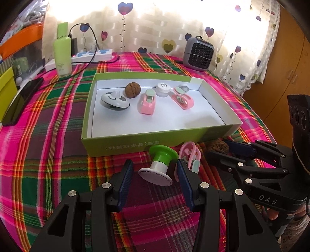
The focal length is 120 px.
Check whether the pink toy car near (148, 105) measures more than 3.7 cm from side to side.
no

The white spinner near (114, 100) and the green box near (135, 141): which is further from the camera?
the white spinner

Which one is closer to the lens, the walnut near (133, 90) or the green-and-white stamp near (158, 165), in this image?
the green-and-white stamp

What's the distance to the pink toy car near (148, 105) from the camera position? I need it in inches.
approximately 6.6 in

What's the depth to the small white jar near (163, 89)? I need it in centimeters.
approximately 20.7 cm

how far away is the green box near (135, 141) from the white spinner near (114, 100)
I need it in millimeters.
approximately 76 mm

